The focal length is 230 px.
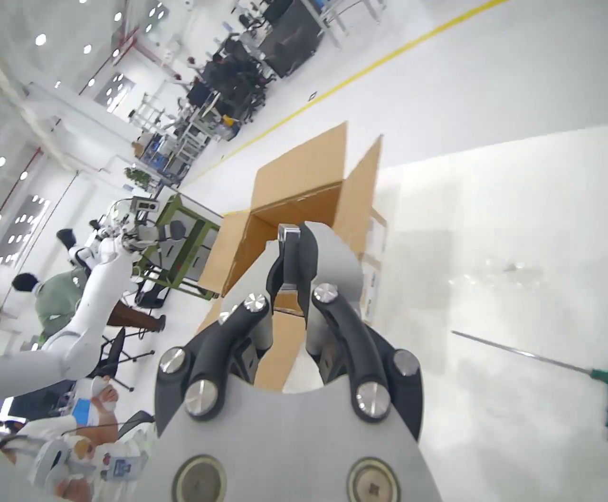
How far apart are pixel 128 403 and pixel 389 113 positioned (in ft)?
12.728

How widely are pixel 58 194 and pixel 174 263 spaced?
553.5 cm

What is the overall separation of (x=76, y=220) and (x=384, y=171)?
692.8 cm

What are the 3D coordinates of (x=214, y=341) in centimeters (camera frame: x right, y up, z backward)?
(-2.6, -3.3, -7.1)

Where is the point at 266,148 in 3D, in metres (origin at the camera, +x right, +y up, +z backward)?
(-0.382, 1.130, -2.808)

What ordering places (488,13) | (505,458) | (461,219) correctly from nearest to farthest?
(505,458) < (461,219) < (488,13)

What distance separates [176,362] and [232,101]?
14.979 feet

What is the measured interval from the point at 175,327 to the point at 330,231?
2.916m

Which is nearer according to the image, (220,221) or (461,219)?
(461,219)

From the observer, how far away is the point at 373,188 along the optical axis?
0.821ft

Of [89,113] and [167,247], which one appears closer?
[167,247]

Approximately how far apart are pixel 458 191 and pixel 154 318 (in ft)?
10.857

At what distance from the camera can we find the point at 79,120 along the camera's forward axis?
4.747m

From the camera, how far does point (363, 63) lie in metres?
2.033

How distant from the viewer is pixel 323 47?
295.6cm

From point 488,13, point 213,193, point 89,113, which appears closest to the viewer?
point 488,13

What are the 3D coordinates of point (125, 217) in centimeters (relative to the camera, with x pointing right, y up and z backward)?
(-46.6, 5.9, -60.1)

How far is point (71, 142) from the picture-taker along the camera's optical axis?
496.4cm

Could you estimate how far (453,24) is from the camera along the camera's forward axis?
1.434 meters

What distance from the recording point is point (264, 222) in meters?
0.626

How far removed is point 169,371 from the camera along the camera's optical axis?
65 mm

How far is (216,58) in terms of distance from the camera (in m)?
3.514
